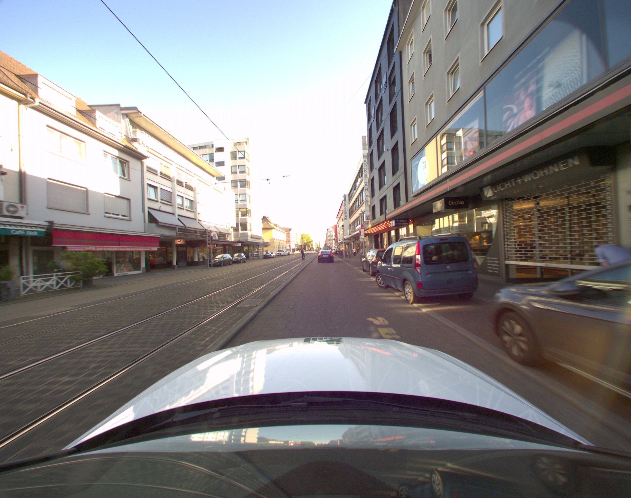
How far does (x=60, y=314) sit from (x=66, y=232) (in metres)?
11.4

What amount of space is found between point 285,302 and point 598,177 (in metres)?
8.30

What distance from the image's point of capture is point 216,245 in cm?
3559

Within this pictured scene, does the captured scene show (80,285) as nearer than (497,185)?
No

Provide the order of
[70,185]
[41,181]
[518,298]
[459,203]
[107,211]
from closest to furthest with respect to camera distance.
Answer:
[518,298]
[459,203]
[41,181]
[70,185]
[107,211]

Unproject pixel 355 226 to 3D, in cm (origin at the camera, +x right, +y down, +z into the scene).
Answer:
(718, -435, 4839)

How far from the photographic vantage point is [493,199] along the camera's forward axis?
8.89 m

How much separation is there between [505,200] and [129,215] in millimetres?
25875

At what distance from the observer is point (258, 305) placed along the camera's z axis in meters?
6.31

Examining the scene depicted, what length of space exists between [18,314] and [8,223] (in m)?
7.66

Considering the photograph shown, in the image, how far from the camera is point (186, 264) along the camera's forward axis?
105ft

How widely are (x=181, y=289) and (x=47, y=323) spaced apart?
14.3 ft

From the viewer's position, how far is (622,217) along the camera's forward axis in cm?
508

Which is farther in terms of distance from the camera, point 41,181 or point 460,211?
point 41,181

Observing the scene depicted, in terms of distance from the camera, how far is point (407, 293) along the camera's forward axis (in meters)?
6.60

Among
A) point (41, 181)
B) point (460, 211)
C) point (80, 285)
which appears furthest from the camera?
point (41, 181)

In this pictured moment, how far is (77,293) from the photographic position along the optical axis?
1128 cm

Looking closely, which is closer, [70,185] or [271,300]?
[271,300]

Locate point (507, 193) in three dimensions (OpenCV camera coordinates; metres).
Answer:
(6.21, -1.77, 7.83)

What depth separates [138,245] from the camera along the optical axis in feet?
62.5

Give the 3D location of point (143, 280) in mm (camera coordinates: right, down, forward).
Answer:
(-11799, 2174, 15756)

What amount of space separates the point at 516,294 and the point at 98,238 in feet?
70.6

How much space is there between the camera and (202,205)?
33276 millimetres
